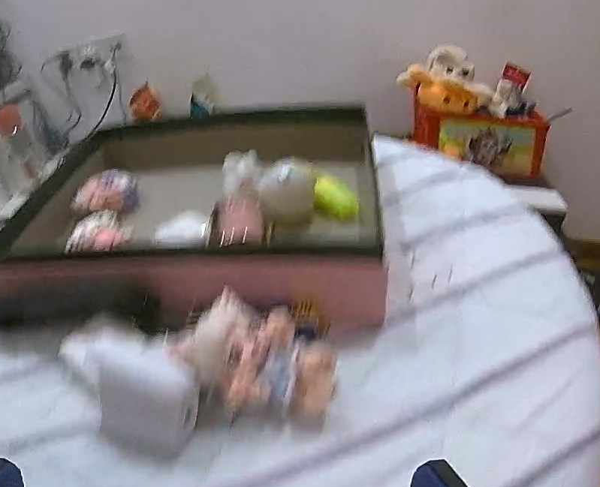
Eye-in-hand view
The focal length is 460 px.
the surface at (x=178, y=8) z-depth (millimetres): 1134
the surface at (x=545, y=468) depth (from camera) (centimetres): 19
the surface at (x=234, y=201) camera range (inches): 12
